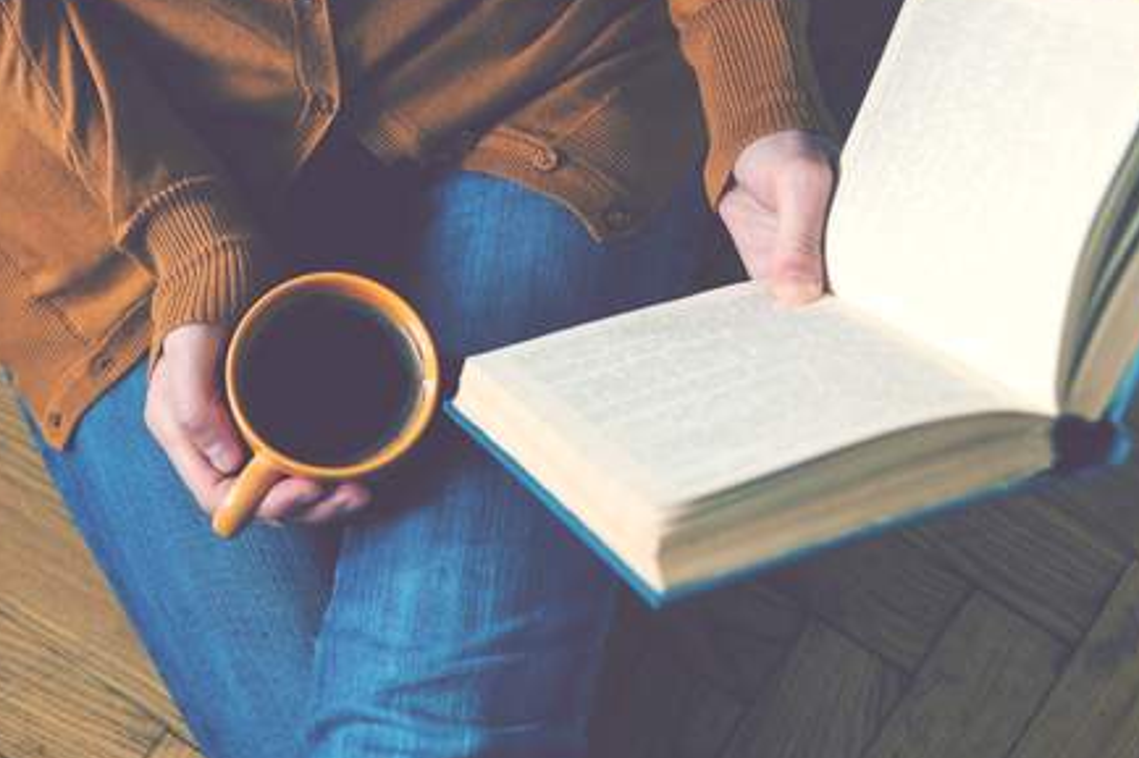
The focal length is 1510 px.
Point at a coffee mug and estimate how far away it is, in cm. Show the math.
Position in the image: (324, 384)
Edges: (213, 525), (397, 295)
Span in the image = √((397 - 213)² + (525 - 295)²) = 295 px
Actual span ≈ 11.0 cm
Distance = focal length · actual span / span in the image = 1510 · 11.0 / 295 = 56.3 cm
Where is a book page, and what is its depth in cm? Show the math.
Position in the image: (725, 389)
Edges: (457, 399), (1009, 394)
Span in the image = √((1009 - 457)² + (399 - 394)²) = 552 px
Actual span ≈ 17.1 cm
Distance = focal length · actual span / span in the image = 1510 · 17.1 / 552 = 46.8 cm
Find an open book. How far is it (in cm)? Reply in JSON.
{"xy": [927, 276], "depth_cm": 48.2}
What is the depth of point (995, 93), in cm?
47.5
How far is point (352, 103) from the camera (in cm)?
63.0
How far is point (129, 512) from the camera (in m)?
0.637
